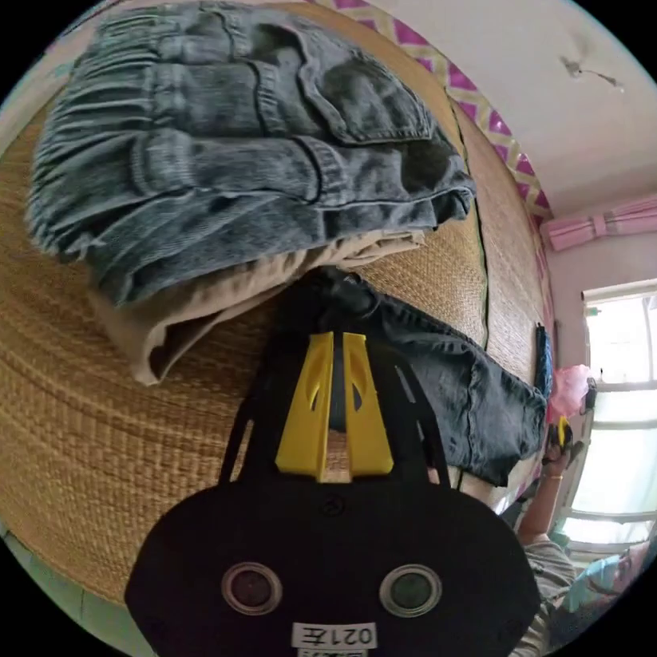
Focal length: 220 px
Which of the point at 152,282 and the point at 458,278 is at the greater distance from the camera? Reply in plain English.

The point at 458,278 is the farther one.

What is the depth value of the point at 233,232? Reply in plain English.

14.2 cm or so.

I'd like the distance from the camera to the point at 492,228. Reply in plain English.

Its depth is about 70.1 cm.

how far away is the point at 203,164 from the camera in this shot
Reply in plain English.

It's roughly 7.9 cm from the lens.

